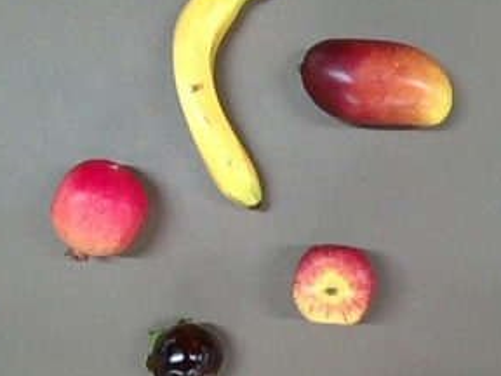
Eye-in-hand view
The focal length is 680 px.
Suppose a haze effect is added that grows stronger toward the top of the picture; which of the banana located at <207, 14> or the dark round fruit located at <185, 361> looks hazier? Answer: The banana
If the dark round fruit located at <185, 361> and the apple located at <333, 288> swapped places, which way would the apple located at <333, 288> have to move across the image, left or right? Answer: Left
